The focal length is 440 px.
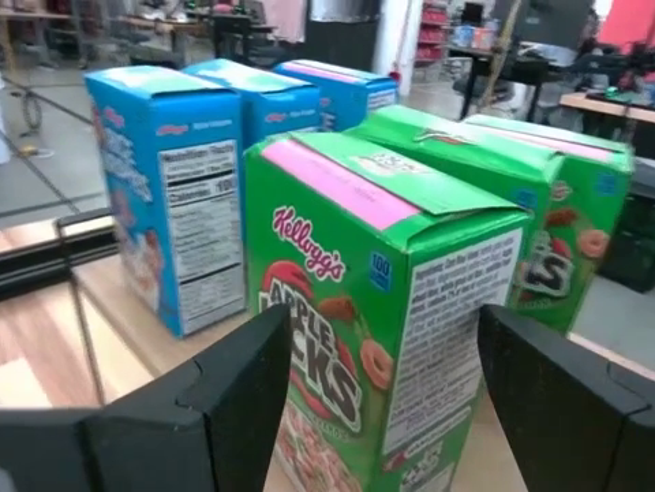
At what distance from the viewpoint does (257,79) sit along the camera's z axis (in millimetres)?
233

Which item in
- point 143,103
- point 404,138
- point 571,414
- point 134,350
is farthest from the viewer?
point 134,350

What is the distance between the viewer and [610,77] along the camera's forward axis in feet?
8.30

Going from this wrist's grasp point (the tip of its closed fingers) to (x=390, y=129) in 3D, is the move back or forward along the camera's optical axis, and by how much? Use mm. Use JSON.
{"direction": "forward", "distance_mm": 53}

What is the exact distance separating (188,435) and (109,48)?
5801 mm

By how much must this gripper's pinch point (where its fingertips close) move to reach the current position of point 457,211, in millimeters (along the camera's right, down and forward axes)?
(15, -27, -7)

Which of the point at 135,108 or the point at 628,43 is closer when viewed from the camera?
the point at 135,108

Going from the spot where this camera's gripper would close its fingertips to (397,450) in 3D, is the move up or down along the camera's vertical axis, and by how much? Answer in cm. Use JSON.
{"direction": "down", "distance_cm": 3.7}

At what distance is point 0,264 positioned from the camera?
0.53 metres

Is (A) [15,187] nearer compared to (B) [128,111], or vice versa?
(B) [128,111]

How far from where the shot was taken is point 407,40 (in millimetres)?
5291

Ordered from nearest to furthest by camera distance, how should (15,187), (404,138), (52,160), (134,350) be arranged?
1. (404,138)
2. (134,350)
3. (15,187)
4. (52,160)

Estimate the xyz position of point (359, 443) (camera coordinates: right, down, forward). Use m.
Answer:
(0.009, 0.055, 0.122)

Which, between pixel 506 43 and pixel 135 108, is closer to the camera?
pixel 135 108

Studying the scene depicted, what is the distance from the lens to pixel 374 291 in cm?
10.1

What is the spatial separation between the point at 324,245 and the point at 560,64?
10.334 feet

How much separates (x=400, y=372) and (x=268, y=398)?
0.114 feet

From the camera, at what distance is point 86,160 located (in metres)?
3.17

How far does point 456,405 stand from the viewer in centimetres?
12.8

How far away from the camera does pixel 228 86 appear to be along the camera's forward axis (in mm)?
213

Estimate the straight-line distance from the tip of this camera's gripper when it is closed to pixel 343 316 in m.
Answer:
0.01

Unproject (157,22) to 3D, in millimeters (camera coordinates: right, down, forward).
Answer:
(-1762, -2318, 4667)

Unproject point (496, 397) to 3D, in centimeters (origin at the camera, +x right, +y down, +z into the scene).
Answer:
(3.6, 3.3, 9.4)

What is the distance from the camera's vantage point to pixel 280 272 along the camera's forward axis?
131 millimetres

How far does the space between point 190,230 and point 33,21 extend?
19.253ft

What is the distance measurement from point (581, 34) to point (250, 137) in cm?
307.6

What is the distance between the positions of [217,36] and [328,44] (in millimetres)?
1189
